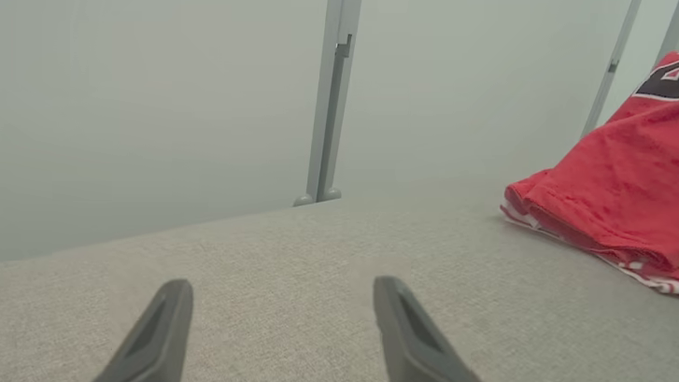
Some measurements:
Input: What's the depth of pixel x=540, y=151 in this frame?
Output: about 118.5 centimetres
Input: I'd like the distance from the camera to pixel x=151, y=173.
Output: about 63.6 centimetres
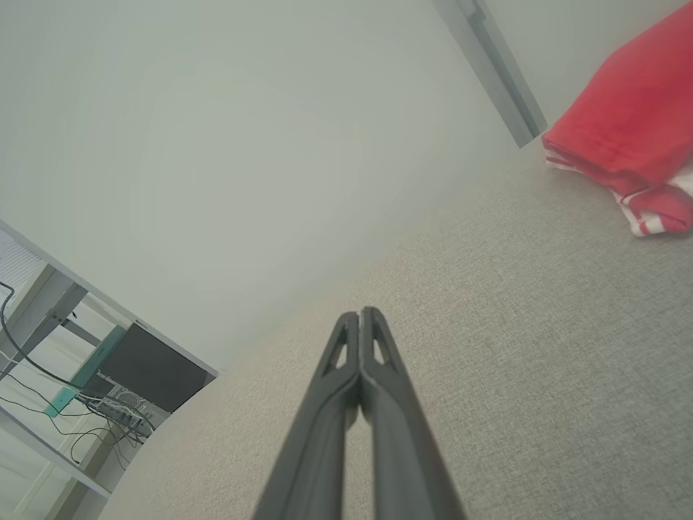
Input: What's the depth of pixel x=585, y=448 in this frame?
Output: about 15.3 centimetres
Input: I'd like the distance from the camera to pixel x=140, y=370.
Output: about 152.8 centimetres
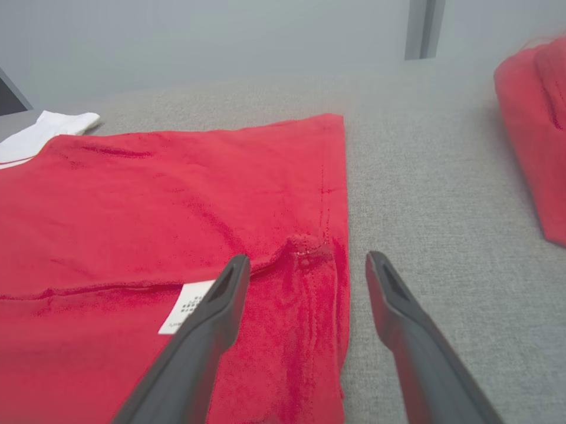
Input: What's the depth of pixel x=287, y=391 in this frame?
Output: about 12.3 centimetres
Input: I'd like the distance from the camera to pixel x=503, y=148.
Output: about 20.8 centimetres
